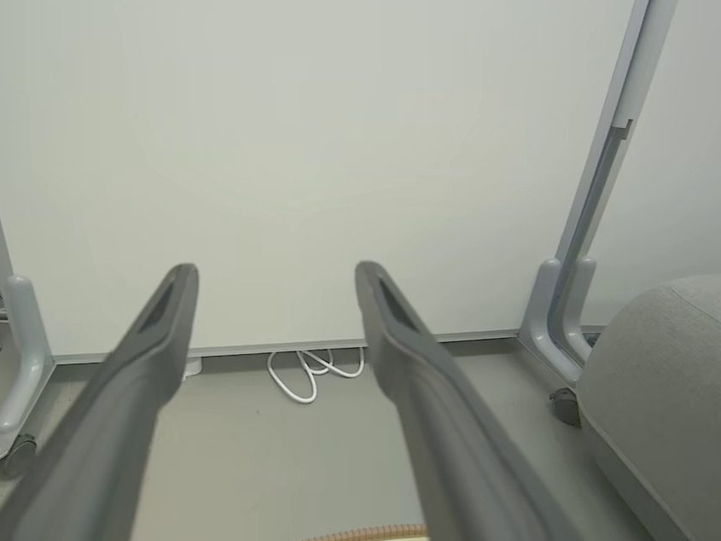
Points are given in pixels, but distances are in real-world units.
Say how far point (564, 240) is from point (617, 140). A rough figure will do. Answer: Close to 19 cm.
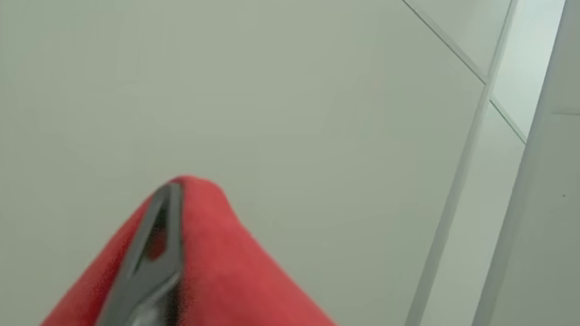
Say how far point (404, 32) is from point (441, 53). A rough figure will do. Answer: Close to 16 cm.
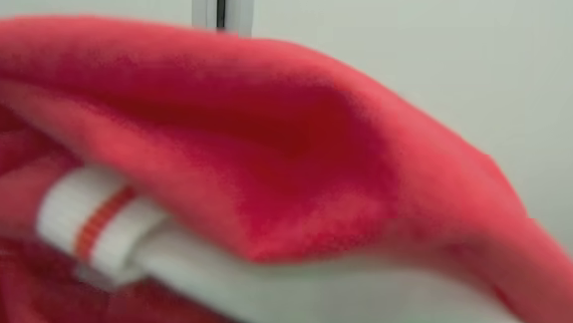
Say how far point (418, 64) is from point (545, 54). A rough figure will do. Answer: Close to 26 cm.
